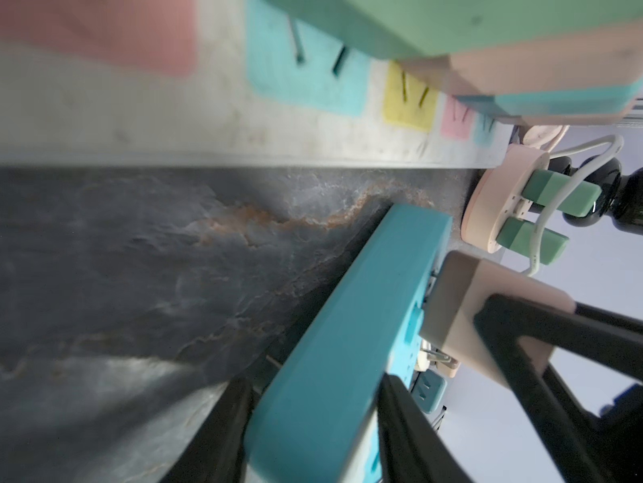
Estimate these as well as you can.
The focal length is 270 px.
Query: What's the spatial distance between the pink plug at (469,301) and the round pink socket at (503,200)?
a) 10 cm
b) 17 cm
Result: b
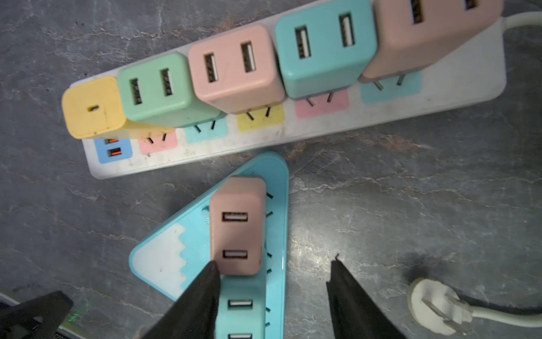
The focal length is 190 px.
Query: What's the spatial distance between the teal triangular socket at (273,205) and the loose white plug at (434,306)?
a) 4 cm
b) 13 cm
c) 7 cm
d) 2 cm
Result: b
